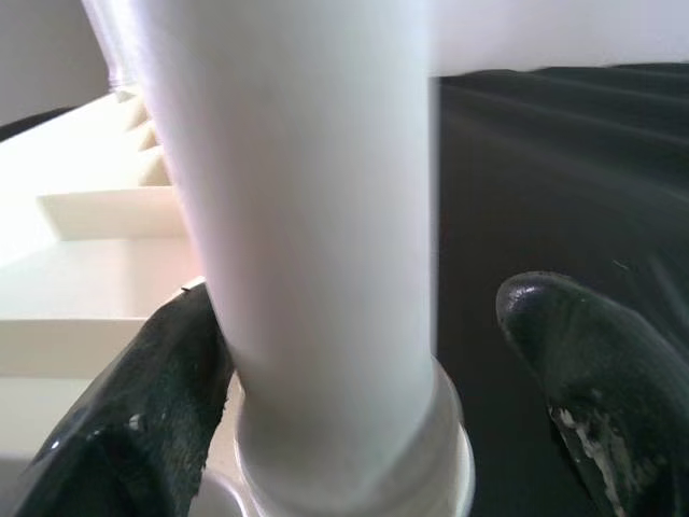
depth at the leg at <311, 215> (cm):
5.6
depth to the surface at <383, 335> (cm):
6.7
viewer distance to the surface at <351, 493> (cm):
7.2
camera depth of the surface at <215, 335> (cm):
7.3
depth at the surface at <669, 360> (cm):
6.1
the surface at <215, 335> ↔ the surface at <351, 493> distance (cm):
3.5
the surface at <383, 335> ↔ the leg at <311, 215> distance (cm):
2.3
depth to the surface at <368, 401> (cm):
7.1
